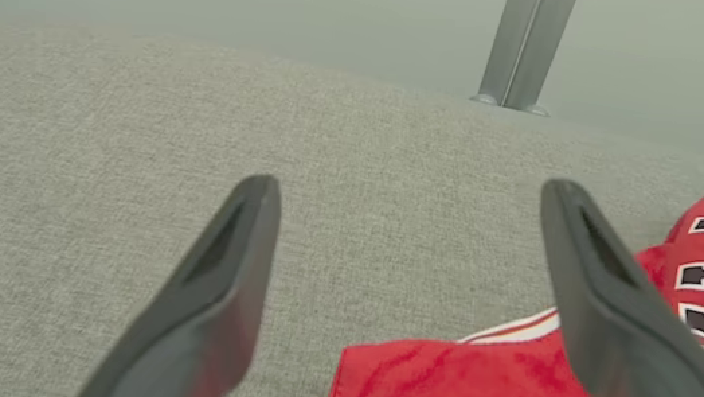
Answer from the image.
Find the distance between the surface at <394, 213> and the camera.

31.8 centimetres

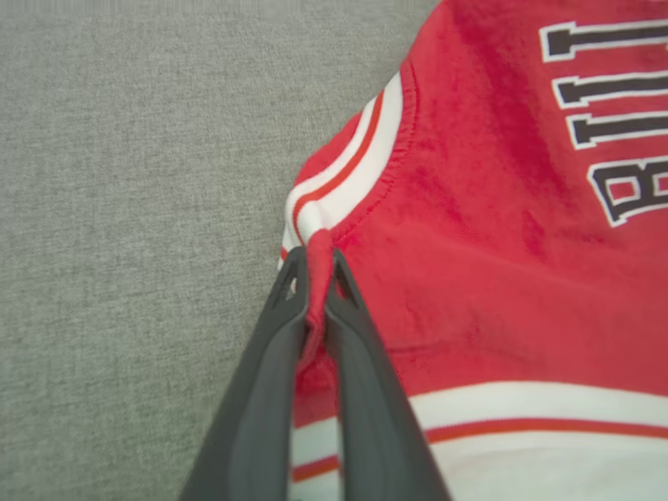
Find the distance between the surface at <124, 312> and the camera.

10.2 centimetres

